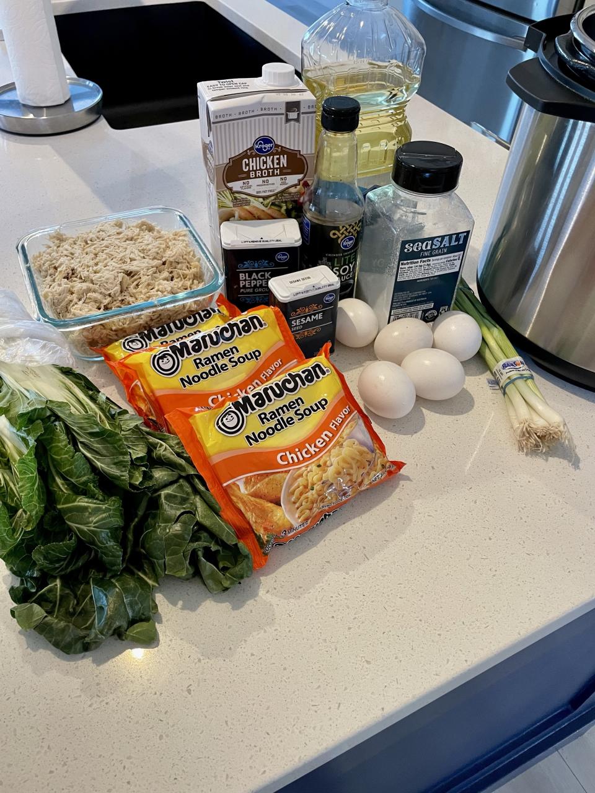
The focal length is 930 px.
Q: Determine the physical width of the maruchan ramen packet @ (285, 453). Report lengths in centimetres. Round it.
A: 12 cm
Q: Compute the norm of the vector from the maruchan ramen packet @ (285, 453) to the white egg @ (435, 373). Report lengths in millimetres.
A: 147 mm
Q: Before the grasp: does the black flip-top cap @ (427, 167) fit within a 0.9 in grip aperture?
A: no
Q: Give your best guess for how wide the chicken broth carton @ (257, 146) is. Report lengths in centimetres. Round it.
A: 8 cm
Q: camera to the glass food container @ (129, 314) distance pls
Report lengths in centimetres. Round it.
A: 71 cm
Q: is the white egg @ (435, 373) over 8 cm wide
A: no
